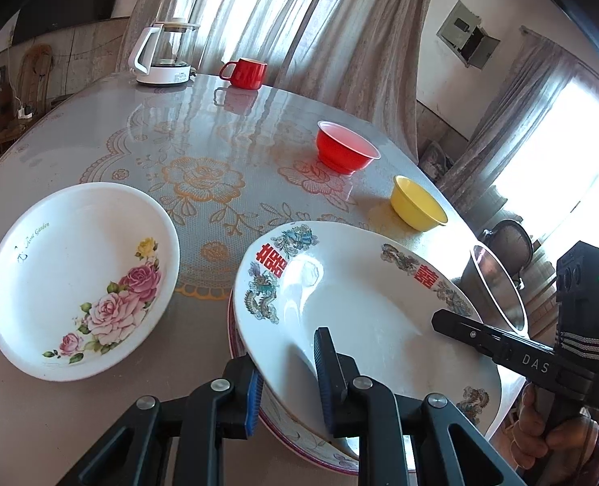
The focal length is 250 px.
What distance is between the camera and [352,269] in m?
0.202

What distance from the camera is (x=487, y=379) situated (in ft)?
0.412

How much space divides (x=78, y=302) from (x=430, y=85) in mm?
2842

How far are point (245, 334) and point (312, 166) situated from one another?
30.9 centimetres

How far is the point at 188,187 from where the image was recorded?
0.229m

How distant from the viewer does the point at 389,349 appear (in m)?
0.165

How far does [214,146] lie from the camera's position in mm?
302

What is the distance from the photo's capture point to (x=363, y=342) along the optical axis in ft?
0.534

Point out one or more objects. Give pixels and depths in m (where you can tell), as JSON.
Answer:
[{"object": "purple-rimmed floral plate", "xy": [312, 441]}, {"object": "red bowl", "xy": [346, 151], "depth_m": 0.346}, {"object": "yellow bowl", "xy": [417, 208], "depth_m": 0.333}, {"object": "glass kettle", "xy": [166, 52]}, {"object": "round table", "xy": [194, 141], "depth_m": 0.293}, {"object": "white rose plate", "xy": [85, 279], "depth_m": 0.120}]

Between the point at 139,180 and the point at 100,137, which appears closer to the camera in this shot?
the point at 139,180

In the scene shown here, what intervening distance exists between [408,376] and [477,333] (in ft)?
0.202

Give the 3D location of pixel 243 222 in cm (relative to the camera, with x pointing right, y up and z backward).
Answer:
(-5.1, 1.9, -22.4)

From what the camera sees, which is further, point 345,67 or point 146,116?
point 345,67

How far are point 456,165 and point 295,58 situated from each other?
177.9 centimetres

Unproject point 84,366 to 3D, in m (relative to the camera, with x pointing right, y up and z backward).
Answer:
(-0.104, -0.056, -0.075)

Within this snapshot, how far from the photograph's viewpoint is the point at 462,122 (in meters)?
2.153

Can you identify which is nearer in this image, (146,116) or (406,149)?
(146,116)

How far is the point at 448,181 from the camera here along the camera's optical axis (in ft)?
6.988
